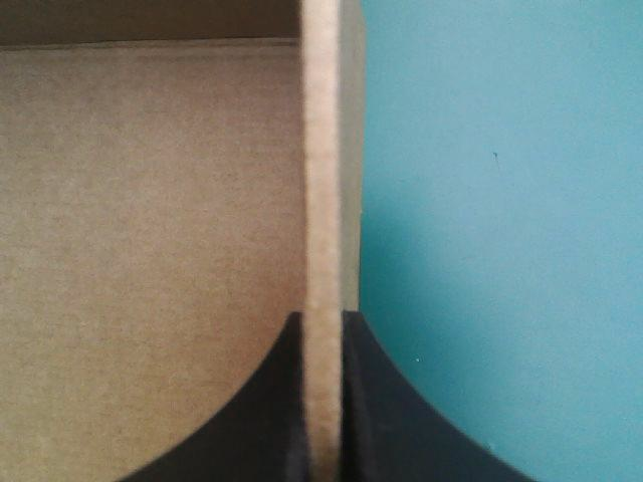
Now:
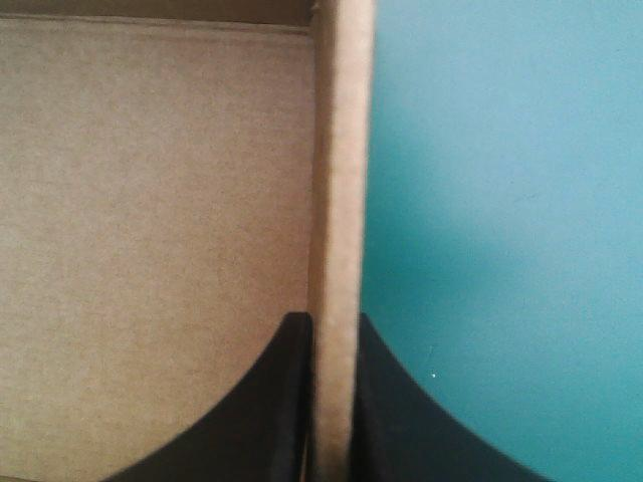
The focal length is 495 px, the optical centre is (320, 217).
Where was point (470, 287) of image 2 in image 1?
[445, 308]
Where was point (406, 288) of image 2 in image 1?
[409, 307]
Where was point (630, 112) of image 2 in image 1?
[529, 217]
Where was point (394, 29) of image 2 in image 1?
[406, 171]
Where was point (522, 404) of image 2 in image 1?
[477, 381]
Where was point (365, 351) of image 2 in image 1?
on the gripper
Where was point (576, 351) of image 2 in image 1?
[507, 350]
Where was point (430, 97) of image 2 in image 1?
[424, 204]
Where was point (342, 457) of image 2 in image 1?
moved
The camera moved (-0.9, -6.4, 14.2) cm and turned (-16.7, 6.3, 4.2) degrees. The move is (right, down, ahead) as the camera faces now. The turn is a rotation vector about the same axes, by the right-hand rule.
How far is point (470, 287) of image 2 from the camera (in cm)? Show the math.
Match in image 1: (445, 308)
Lens distortion: small
Corrected for the turn = (445, 308) rotated by (16.7, -6.3, -4.2) degrees = (388, 155)
Parallax in y = 155 - 287 = -132 px
Pixels from centre = 155 - 217 = -62 px
Depth = (focal length * move down - pixels from centre * move ahead) / parallax = (495 * (-6.4) - (-62) * 14.2) / (-132) = (-3168 - (-880.4)) / (-132) = -2287.6 / (-132) = 17.3 cm
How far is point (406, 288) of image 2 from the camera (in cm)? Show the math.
Match in image 1: (409, 307)
Lens distortion: small
Corrected for the turn = (409, 307) rotated by (16.7, -6.3, -4.2) degrees = (354, 157)
Parallax in y = 157 - 288 = -131 px
Pixels from centre = 157 - 217 = -60 px
Depth = (focal length * move down - pixels from centre * move ahead) / parallax = (495 * (-6.4) - (-60) * 14.2) / (-131) = (-3168 - (-852)) / (-131) = -2316 / (-131) = 17.7 cm
